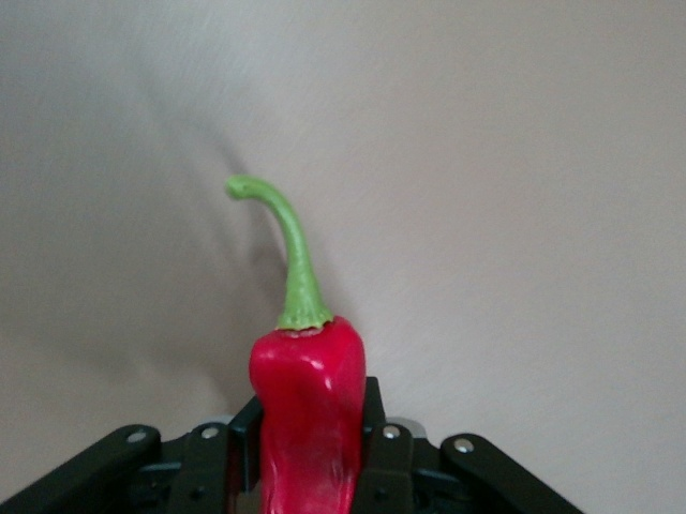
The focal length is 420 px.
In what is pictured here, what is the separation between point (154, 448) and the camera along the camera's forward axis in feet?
0.35

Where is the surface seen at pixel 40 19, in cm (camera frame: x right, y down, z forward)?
(-10.7, -8.4, 14.4)

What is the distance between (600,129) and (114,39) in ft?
0.67

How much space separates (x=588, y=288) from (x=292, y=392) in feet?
0.48

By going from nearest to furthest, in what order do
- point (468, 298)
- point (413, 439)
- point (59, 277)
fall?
point (413, 439) → point (59, 277) → point (468, 298)

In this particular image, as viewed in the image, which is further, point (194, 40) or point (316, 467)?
point (194, 40)

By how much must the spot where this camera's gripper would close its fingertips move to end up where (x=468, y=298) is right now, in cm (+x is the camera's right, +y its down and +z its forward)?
(6.3, -4.7, 1.3)

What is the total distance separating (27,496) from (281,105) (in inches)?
5.47

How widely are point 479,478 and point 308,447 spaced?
50 mm

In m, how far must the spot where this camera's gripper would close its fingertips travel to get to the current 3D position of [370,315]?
0.04

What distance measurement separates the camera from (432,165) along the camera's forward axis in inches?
6.78

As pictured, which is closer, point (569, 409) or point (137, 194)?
point (137, 194)

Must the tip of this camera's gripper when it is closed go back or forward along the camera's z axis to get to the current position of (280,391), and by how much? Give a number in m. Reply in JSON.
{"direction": "back", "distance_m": 0.042}

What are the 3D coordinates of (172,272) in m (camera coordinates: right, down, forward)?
(-0.065, 0.004, 0.154)

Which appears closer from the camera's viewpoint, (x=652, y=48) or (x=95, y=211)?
(x=95, y=211)

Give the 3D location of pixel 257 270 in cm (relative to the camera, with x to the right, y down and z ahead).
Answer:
(-3.4, 0.3, 16.0)

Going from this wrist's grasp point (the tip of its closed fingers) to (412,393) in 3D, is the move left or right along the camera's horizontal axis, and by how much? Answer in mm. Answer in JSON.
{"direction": "right", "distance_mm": 38}

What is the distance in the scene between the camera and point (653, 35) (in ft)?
0.62

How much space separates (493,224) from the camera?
17.9cm

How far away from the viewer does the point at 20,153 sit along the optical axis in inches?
5.69

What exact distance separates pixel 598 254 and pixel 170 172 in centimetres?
18.7

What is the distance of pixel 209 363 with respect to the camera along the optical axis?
6.19 inches

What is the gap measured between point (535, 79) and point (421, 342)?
12.4 cm

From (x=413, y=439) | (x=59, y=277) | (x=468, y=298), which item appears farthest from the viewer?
(x=468, y=298)

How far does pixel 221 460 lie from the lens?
98 millimetres

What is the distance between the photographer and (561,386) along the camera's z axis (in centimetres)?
18.8

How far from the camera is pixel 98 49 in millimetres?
148
